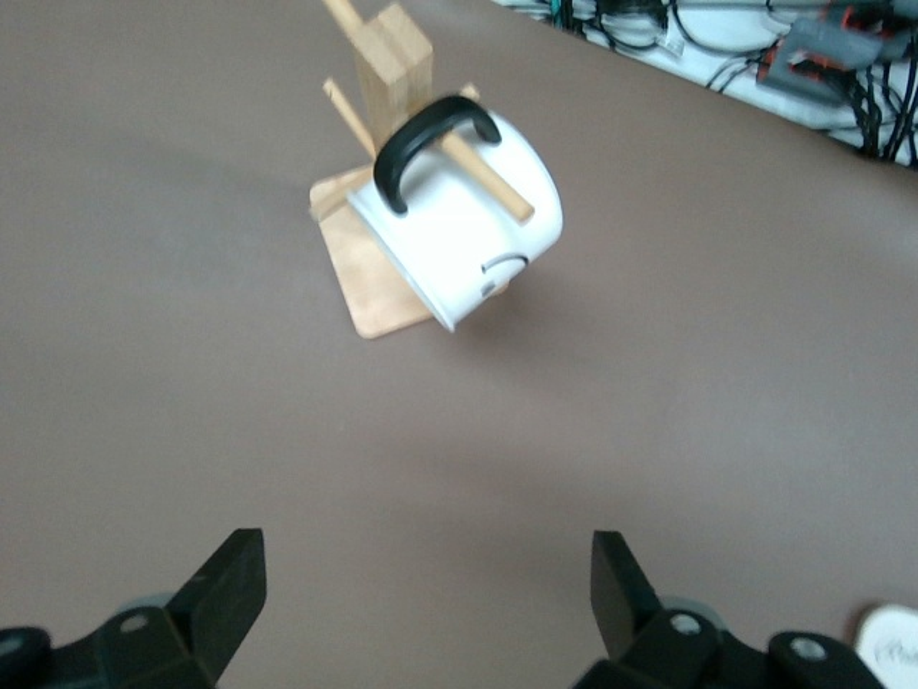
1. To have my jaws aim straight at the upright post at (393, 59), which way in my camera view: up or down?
up
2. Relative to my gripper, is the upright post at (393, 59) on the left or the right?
left
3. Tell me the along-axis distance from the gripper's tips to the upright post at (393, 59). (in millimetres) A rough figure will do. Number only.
78
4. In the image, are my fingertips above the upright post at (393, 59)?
no
